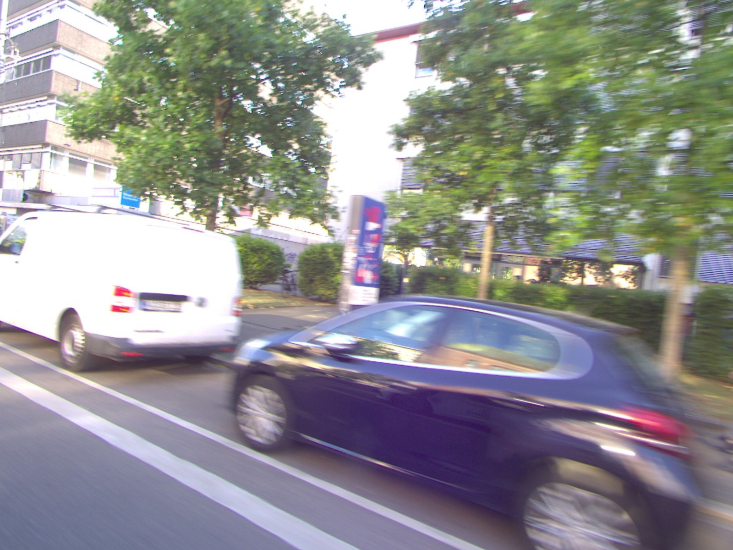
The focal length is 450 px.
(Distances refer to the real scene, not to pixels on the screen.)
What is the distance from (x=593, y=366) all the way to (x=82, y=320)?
5430 mm

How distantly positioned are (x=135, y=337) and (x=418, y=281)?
397 inches

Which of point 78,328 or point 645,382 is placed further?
point 78,328

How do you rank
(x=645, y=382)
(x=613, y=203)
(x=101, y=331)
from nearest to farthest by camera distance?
(x=645, y=382) < (x=101, y=331) < (x=613, y=203)

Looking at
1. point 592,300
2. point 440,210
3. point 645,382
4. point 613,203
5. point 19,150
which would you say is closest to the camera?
point 645,382

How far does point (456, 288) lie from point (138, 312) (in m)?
9.92

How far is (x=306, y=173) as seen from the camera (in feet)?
50.4

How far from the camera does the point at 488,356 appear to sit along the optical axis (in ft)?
13.1

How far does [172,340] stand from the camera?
5735 millimetres

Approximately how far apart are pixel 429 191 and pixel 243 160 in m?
5.59

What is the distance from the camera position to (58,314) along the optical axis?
5827mm

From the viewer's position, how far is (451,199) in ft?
37.0

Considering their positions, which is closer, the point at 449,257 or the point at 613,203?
the point at 613,203

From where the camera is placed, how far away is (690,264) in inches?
324

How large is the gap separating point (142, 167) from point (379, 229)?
594 cm

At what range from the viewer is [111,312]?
5.35 metres

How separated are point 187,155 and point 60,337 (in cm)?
641

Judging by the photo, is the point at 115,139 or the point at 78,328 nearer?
the point at 78,328

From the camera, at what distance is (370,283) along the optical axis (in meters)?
10.4

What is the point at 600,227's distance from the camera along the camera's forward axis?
907cm

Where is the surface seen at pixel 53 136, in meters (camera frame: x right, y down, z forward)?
(-19.55, -8.33, 30.02)

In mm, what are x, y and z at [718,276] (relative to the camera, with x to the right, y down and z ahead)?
(14299, 64, 17443)

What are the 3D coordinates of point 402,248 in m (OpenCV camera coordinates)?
(1.05, -0.72, 12.75)
